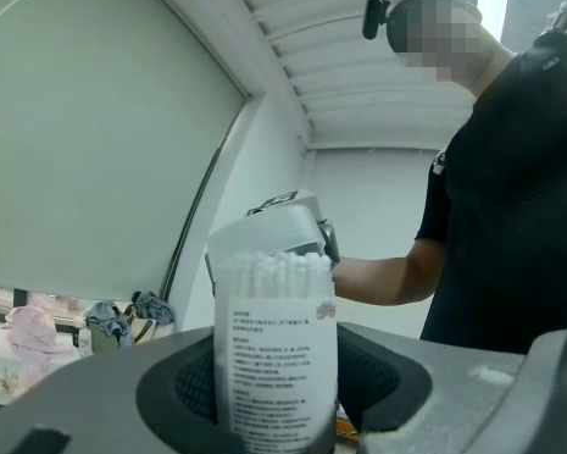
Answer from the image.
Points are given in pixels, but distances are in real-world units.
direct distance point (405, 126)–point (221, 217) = 2.19 meters
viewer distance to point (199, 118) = 1.29 meters
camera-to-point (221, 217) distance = 1.31 meters
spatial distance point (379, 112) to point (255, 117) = 1.35 meters
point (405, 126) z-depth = 1.72 meters
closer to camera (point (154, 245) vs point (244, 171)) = point (154, 245)
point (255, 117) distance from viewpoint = 1.49 meters
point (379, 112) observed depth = 1.69 meters
